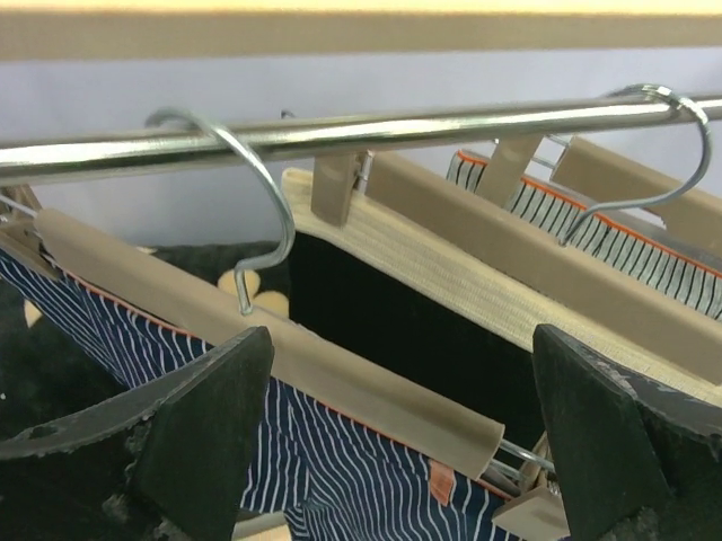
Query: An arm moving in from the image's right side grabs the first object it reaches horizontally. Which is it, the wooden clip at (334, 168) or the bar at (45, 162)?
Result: the wooden clip
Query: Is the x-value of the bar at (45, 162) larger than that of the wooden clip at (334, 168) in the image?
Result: no
